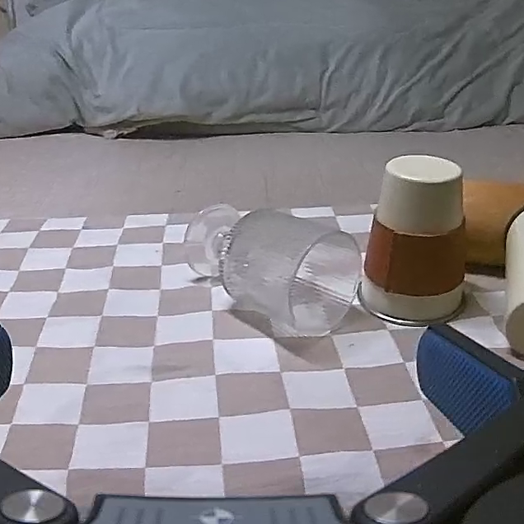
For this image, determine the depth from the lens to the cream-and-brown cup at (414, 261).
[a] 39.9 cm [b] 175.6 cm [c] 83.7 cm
a
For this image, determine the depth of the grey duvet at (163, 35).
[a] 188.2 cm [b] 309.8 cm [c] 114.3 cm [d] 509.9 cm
c
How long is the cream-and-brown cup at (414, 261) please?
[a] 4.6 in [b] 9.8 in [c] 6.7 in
a
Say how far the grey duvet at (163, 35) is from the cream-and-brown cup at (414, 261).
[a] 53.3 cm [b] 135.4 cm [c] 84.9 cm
c
